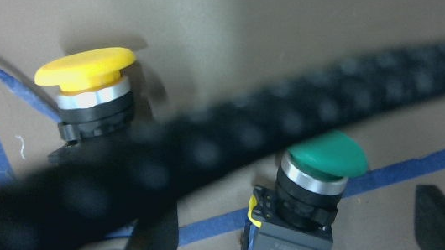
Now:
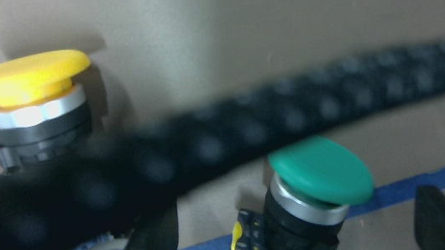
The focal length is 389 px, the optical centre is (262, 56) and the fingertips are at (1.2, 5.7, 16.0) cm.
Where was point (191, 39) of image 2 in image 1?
[217, 40]
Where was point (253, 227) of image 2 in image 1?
[266, 200]
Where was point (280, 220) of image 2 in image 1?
[289, 191]
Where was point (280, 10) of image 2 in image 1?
[292, 17]
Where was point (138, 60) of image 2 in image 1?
[173, 57]
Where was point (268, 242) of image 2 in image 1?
[278, 211]
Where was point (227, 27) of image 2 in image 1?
[247, 31]
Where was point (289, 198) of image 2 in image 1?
[298, 172]
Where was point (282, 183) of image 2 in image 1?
[291, 159]
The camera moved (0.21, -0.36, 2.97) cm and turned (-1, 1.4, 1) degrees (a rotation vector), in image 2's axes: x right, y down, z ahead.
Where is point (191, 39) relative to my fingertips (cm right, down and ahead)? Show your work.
Same point in image 1: (217, 40)
Lens distortion: small
Corrected for the turn = (217, 40) rotated by (1, -1.4, -1) degrees = (207, 34)
Shift in x = 207 - 191 = 16 px
Pixels from centre = 207 - 262 = -55 px
Depth = (focal length * move right - pixels from centre * move ahead) / shift = (389 * 0.21 - (-55) * 2.97) / 16 = (81.69 - (-163.35)) / 16 = 245.04 / 16 = 15.3 cm
Right of the camera = (x - centre x) * depth / focal length = (191 - 262) * 15.3 / 389 = -2.8 cm
Down from the camera = (y - centre y) * depth / focal length = (39 - 56) * 15.3 / 389 = -0.7 cm
From the fingertips = (right, down, depth) - fingertips = (-2.8, -0.7, 15.3) - (1.2, 5.7, 16.0) = (-4.0, -6.4, -0.7) cm
Is that point where the fingertips would close? no
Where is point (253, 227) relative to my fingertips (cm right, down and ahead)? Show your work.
Same point in image 1: (266, 200)
Lens distortion: small
Corrected for the turn = (266, 200) rotated by (1, -1.4, -1) degrees = (259, 192)
Shift in y = 192 - 227 = -35 px
Pixels from centre = 192 - 56 = 136 px
Depth = (focal length * move down - pixels from centre * move ahead) / shift = (389 * (-0.36) - 136 * 2.97) / (-35) = (-140.04 - 403.92) / (-35) = -543.96 / (-35) = 15.5 cm
Right of the camera = (x - centre x) * depth / focal length = (253 - 262) * 15.5 / 389 = -0.4 cm
Down from the camera = (y - centre y) * depth / focal length = (227 - 56) * 15.5 / 389 = 6.8 cm
From the fingertips = (right, down, depth) - fingertips = (-0.4, 6.8, 15.5) - (1.2, 5.7, 16.0) = (-1.6, 1.1, -0.5) cm
Is that point where the fingertips would close? yes
